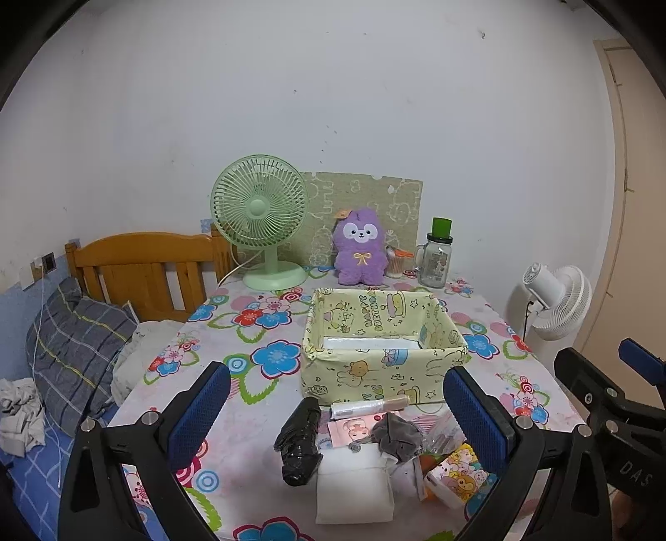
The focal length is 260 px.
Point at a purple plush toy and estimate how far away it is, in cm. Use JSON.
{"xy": [359, 249], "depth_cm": 64.9}
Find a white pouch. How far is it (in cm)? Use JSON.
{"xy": [354, 482], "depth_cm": 19.1}
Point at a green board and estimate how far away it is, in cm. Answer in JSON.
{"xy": [399, 199], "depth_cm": 71.0}
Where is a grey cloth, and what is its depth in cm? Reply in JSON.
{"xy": [396, 435], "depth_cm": 21.9}
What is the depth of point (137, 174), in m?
0.628
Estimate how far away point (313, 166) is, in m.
0.668
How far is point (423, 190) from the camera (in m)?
0.697
